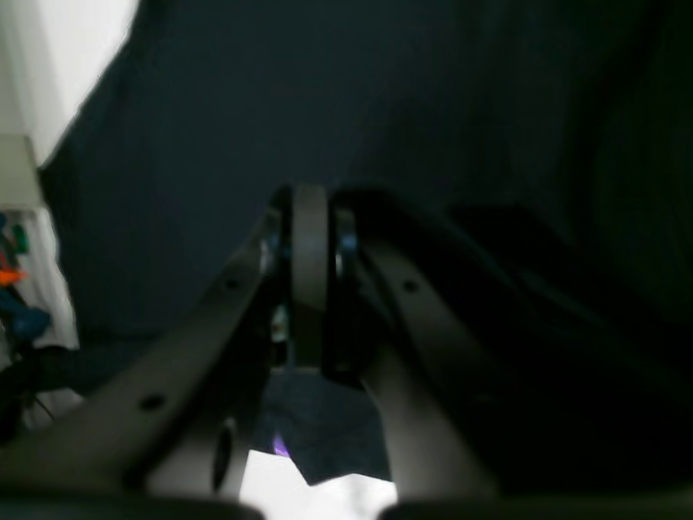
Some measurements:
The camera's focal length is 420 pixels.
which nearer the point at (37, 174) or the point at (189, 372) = point at (189, 372)
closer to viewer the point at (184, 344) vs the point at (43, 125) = point at (184, 344)
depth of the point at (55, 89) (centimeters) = 48
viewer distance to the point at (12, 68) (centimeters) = 56
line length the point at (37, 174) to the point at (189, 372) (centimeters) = 66
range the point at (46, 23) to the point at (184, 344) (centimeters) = 60
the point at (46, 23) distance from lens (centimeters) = 47
